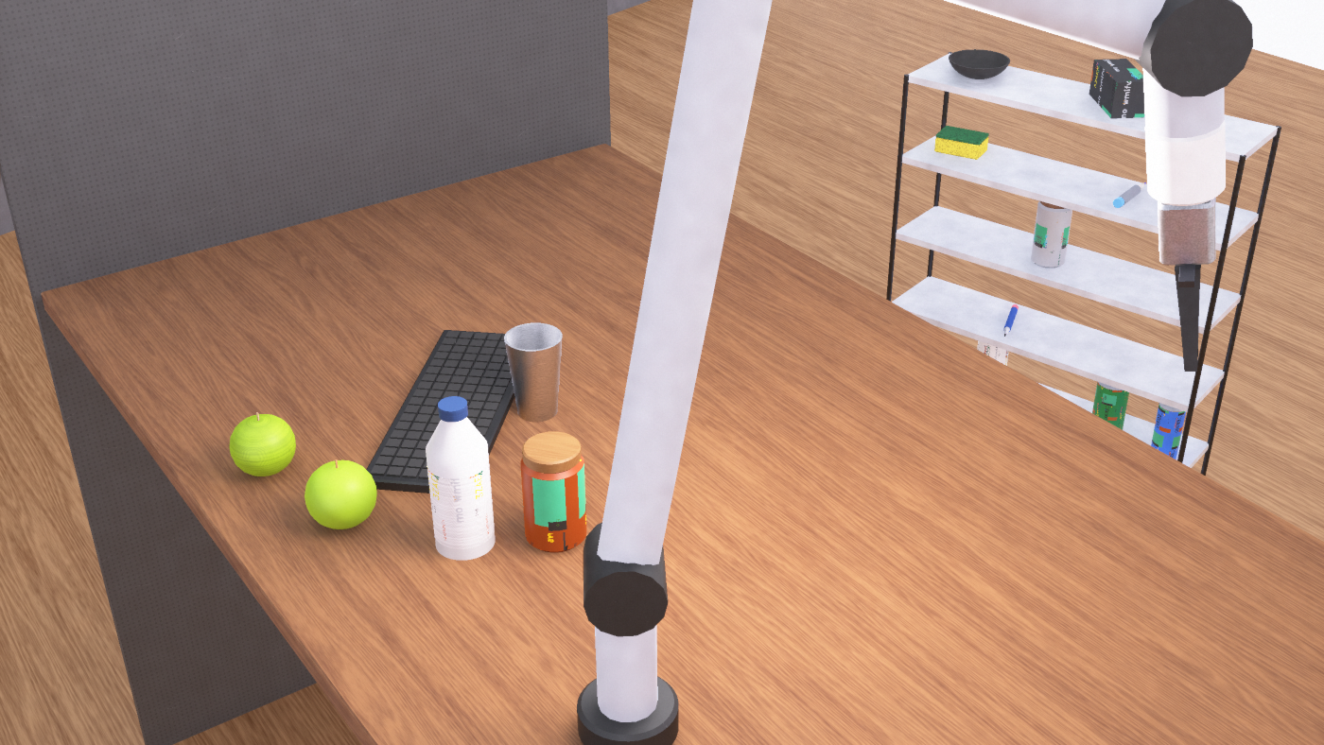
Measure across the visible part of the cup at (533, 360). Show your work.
Actual span: about 12.0 cm
Edges: (533, 323), (533, 421)
Span in the image = 421 - 323 = 98 px
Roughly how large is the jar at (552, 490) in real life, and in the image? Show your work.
Actual span: about 13.0 cm
Edges: (550, 431), (556, 552)
Span in the image = sqrt((556 - 550)^2 + (552 - 431)^2) = 121 px
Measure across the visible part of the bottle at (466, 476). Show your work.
Actual span: about 6.2 cm
Edges: (429, 480), (489, 475)
Span in the image = sqrt((489 - 429)^2 + (480 - 475)^2) = 60 px
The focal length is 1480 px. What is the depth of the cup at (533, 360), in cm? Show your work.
Distance from the camera = focal length * actual span / span in the image = 1480 * 12.0 / 98 = 181.2 cm
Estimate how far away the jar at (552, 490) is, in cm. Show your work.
Distance from the camera = focal length * actual span / span in the image = 1480 * 13.0 / 121 = 159.0 cm
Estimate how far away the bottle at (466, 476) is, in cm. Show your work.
Distance from the camera = focal length * actual span / span in the image = 1480 * 6.2 / 60 = 152.9 cm
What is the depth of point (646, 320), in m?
1.125
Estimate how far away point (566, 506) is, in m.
1.556
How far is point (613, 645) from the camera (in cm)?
127.7
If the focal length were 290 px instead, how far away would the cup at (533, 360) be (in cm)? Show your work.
Distance from the camera = focal length * actual span / span in the image = 290 * 12.0 / 98 = 35.5 cm
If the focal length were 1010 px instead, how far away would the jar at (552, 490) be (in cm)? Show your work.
Distance from the camera = focal length * actual span / span in the image = 1010 * 13.0 / 121 = 108.5 cm
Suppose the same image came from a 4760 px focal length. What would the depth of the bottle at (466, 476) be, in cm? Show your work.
Distance from the camera = focal length * actual span / span in the image = 4760 * 6.2 / 60 = 491.9 cm
